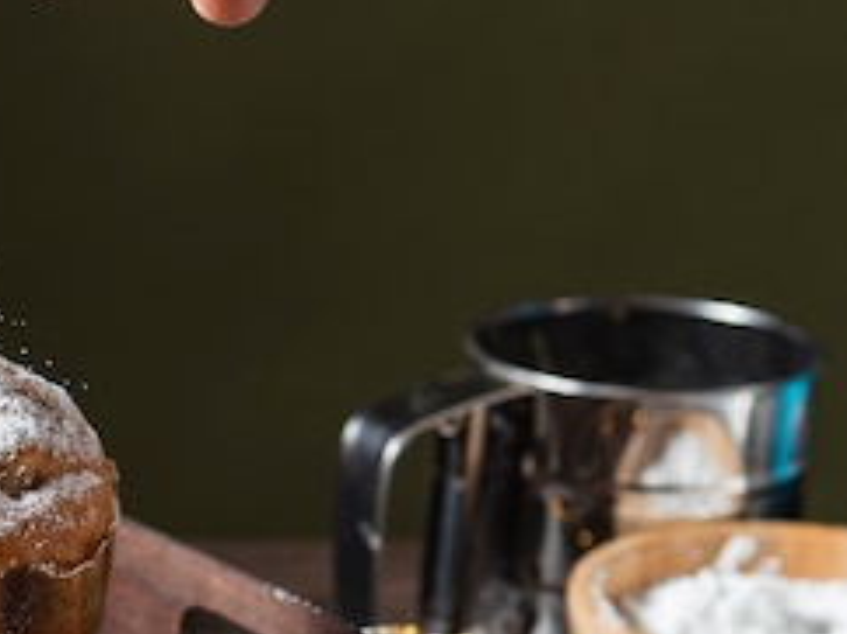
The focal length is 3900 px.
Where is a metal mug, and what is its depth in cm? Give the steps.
Position in the image: (575, 457)
Opposite edges: (337, 572), (810, 341)
Size in pixels = √((810 - 337)² + (572 - 341)²) = 526 px
Physical size ≈ 14.1 cm
Distance = focal length · physical size / size in pixels = 3900 · 14.1 / 526 = 104.5 cm
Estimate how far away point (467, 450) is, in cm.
104.6
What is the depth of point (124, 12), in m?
1.380
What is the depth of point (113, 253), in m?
1.410
